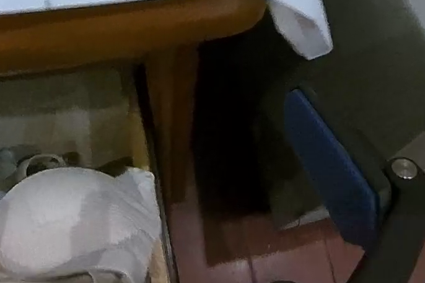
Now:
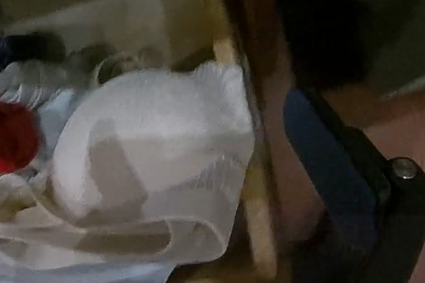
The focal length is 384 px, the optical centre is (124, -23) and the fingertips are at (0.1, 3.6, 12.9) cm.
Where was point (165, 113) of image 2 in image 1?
[90, 196]
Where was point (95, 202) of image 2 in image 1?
[26, 259]
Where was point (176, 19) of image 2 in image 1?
[100, 136]
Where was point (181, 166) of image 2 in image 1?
[103, 235]
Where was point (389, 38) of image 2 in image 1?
[291, 174]
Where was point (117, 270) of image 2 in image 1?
out of view
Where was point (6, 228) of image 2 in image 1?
out of view
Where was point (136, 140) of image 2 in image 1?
[65, 213]
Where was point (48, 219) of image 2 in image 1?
out of view
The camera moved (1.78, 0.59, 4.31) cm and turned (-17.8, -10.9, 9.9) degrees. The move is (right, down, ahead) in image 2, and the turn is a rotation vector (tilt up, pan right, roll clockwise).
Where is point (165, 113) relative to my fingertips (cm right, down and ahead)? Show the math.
In image 1: (90, 196)
Lens distortion: too large to triangulate
Depth ≈ 17.1 cm
Right of the camera ≈ 1.9 cm
Down from the camera ≈ 6.4 cm
From the fingertips = (right, down, depth) − fingertips = (1.9, 6.4, 17.1) − (0.1, 3.6, 12.9) = (1.8, 2.8, 4.2) cm
Between the fingers? no
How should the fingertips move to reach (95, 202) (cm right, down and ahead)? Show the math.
In image 1: (26, 259)
Lens distortion: too large to triangulate
Depth ≈ 15.4 cm
Right of the camera ≈ -1.4 cm
Down from the camera ≈ 10.3 cm
From the fingertips = (right, down, depth) − fingertips = (-1.4, 10.3, 15.4) − (0.1, 3.6, 12.9) = (-1.5, 6.7, 2.5) cm
Between the fingers? no
